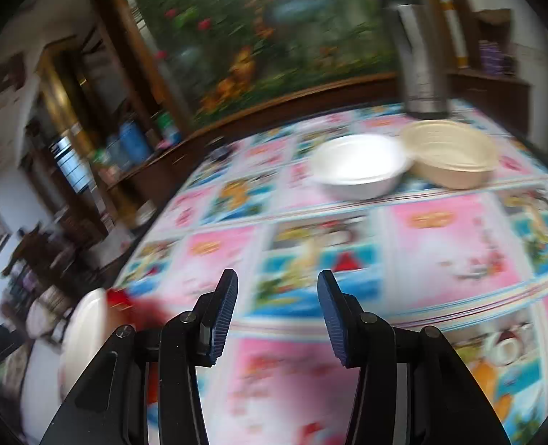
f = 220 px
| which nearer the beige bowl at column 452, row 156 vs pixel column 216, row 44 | beige bowl at column 452, row 156 |
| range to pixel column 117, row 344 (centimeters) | 5.2 |
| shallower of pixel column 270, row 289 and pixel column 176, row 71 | pixel column 270, row 289 |
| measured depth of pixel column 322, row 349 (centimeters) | 14.3 |
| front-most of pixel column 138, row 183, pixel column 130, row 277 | pixel column 130, row 277 |
